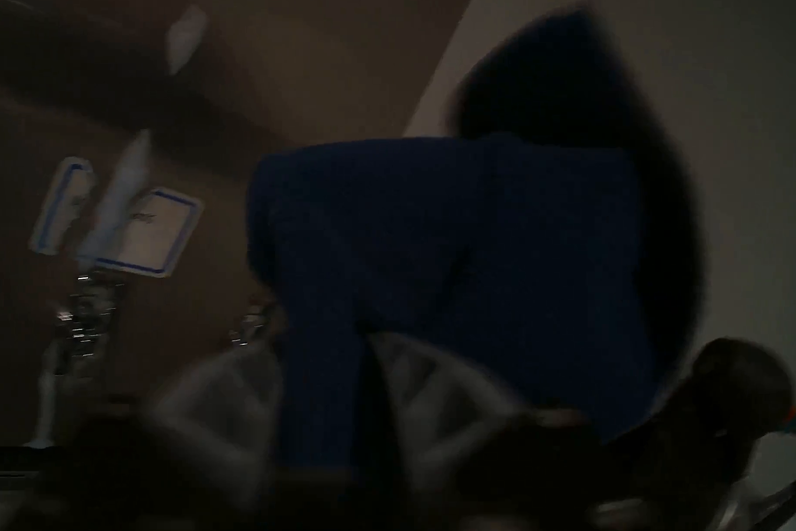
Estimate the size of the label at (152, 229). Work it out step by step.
Physical size ≈ 5.9 cm
Edge pixels: (131, 272), (173, 190)
Size in pixels = √((173 − 131)² + (272 − 190)²) = 92 px
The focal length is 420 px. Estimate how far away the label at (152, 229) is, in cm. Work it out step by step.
Depth = focal length × physical size ÷ size in pixels = 420 × 5.9 ÷ 92 = 26.9 cm
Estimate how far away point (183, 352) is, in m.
0.310
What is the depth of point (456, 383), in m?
0.088
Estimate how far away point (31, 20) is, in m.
0.175
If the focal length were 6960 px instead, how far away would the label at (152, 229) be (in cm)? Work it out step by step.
Depth = focal length × physical size ÷ size in pixels = 6960 × 5.9 ÷ 92 = 446.3 cm
